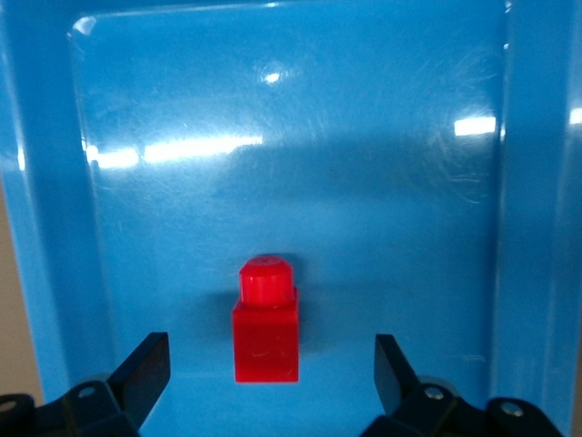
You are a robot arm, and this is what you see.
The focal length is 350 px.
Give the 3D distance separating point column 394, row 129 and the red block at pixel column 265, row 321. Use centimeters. 11.4 cm
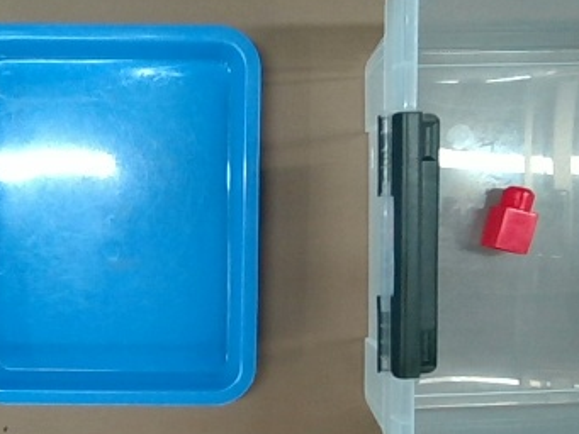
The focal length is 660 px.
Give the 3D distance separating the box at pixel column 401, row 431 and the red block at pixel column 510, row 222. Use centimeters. 23.5 cm
